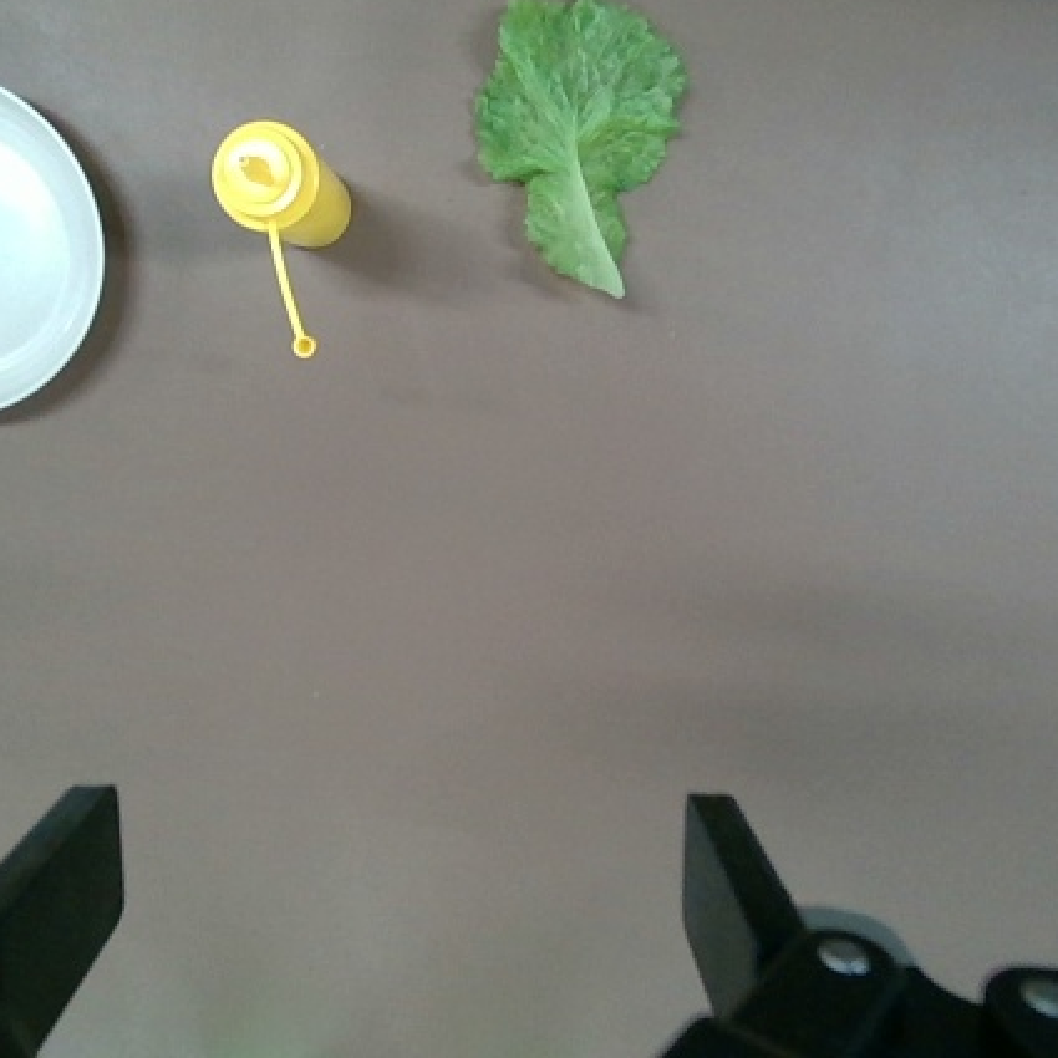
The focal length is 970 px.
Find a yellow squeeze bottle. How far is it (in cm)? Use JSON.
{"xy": [277, 187], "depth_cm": 42.0}
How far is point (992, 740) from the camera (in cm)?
62.0
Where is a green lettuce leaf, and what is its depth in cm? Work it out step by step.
Position in the image: (576, 118)
Endpoints: (533, 242), (612, 6)
Apparent span = sqrt((612 - 533)^2 + (242 - 6)^2) = 249 px
True span: about 14.0 cm
Distance = focal length * true span / apparent span = 970 * 14.0 / 249 = 54.5 cm
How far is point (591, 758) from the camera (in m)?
0.623
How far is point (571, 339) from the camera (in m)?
0.581
